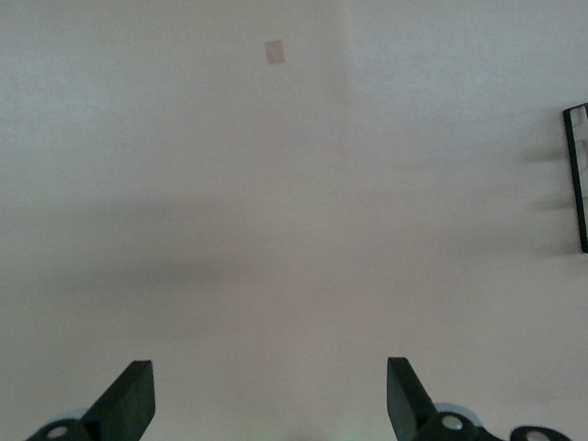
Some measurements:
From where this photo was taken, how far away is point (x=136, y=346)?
63.9 centimetres

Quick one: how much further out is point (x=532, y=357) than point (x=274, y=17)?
11.8 centimetres

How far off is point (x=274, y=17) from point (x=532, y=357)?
66.3 centimetres

